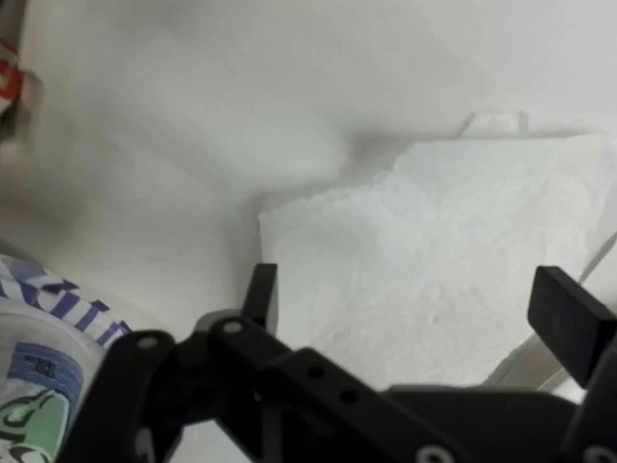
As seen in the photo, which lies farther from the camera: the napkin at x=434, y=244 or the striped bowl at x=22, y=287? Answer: The napkin.
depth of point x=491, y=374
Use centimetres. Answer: 26.5 cm.
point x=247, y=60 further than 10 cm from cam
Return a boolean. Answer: True
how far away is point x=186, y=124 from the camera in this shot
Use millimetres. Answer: 196 mm.
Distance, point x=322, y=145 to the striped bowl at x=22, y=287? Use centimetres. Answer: 13.2 cm.
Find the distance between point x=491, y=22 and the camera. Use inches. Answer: 7.2 in.
